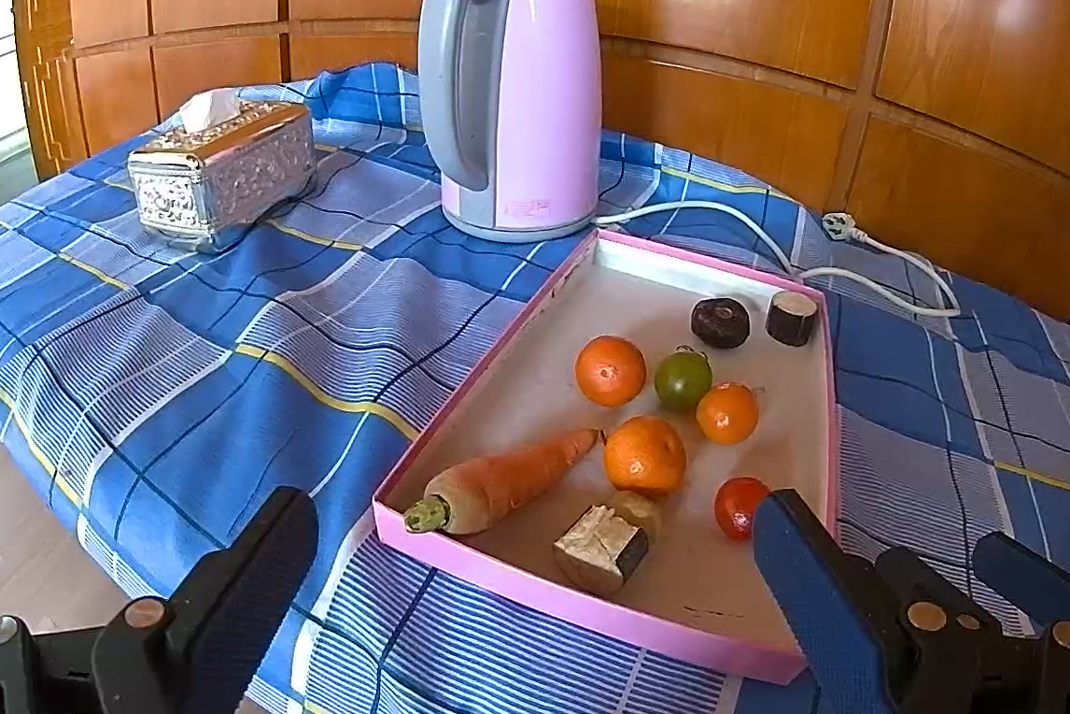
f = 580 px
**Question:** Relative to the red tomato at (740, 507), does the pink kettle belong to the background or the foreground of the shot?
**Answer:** the background

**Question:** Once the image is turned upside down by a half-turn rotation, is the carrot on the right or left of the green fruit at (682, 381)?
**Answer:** right

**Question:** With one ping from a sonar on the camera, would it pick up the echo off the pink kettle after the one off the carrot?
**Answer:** yes

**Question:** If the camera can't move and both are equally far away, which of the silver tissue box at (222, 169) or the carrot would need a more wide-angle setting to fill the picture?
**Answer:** the silver tissue box

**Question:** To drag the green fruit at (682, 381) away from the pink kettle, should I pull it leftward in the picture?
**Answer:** no

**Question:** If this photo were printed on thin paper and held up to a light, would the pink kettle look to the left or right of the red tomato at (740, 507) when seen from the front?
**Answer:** left

